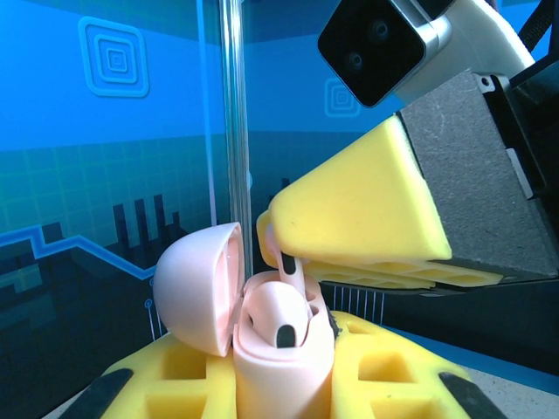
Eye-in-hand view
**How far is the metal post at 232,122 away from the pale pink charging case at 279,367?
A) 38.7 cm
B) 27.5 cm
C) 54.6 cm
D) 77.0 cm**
D

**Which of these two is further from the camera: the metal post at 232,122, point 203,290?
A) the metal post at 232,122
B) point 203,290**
A

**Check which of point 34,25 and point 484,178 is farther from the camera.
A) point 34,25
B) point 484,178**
A

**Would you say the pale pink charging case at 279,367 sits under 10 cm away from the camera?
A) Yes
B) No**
A

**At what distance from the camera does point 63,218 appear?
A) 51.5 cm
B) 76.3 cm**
A

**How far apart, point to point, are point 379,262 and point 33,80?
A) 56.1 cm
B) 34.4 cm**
A

